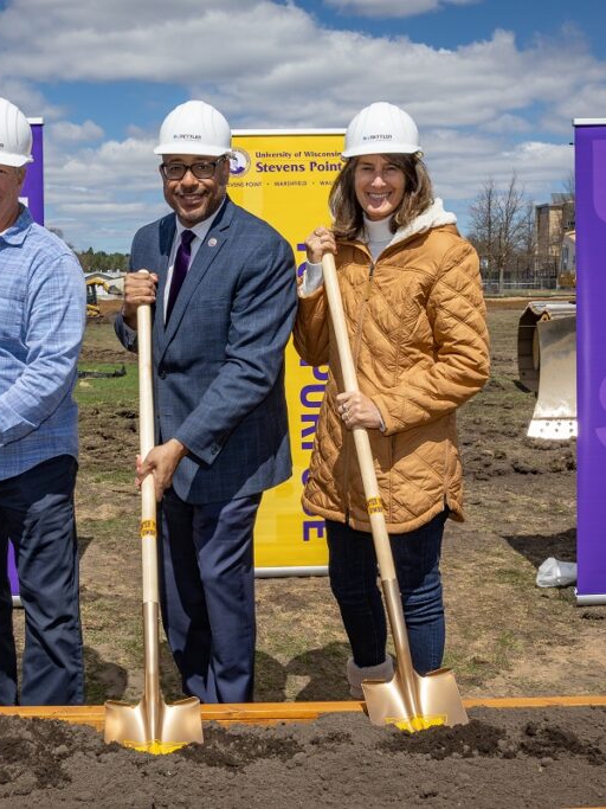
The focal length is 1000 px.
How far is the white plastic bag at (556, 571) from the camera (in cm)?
529.3
